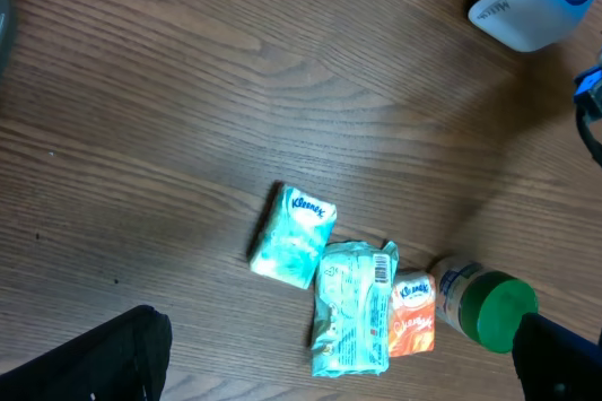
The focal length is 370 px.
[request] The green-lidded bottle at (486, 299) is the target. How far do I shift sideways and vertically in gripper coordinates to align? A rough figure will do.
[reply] In gripper coordinates, pointing the fingers straight at the green-lidded bottle at (486, 299) calls for a shift of 12 centimetres to the right and 14 centimetres down.
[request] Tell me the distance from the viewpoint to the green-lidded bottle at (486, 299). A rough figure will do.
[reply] 30 centimetres from the camera.
